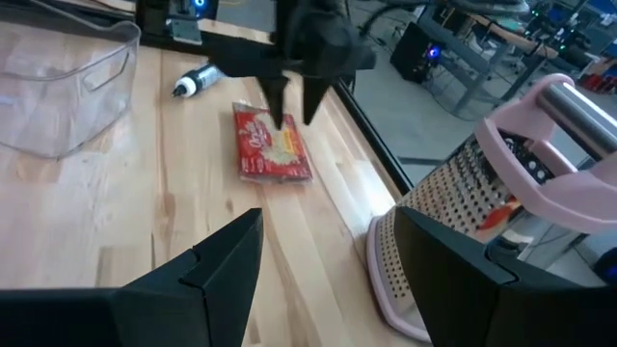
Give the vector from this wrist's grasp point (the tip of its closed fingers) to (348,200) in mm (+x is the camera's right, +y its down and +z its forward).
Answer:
(49, 23, 342)

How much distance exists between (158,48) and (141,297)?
0.629 metres

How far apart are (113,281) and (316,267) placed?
7.77 inches

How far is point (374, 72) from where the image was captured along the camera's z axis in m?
3.331

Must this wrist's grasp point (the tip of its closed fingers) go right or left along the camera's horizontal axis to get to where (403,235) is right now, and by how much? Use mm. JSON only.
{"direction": "right", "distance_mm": 20}

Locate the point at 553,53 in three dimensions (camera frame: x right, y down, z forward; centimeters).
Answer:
(232.1, -110.3, 291.4)

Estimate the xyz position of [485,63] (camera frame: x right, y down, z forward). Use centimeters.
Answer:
(172.6, -104.2, 300.6)

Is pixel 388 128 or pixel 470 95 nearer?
pixel 388 128

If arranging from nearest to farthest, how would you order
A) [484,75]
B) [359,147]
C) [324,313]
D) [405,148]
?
[324,313]
[359,147]
[405,148]
[484,75]

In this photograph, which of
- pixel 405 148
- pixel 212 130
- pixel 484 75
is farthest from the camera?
pixel 484 75

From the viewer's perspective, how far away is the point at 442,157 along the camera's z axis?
2.504m

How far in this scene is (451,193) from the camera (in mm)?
290

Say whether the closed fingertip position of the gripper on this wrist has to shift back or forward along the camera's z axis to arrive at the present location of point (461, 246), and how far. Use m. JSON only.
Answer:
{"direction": "back", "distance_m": 0.034}

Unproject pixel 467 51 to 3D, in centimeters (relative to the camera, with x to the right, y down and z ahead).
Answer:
(160.3, -119.4, 311.3)

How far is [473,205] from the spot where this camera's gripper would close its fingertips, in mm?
202

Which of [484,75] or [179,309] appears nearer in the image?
[179,309]

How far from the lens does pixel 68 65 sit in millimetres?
452

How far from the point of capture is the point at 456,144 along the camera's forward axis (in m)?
2.754

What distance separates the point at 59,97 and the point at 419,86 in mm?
3625

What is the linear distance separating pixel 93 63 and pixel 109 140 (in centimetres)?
10.2

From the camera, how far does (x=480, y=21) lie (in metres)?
2.958

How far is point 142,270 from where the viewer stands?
0.286 metres

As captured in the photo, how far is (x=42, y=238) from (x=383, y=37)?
14.287ft

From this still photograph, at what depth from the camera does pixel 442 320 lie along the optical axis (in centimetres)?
7.8

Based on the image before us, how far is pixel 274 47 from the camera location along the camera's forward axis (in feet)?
1.051

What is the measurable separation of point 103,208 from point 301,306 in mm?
223

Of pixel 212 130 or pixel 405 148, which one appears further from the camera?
pixel 405 148
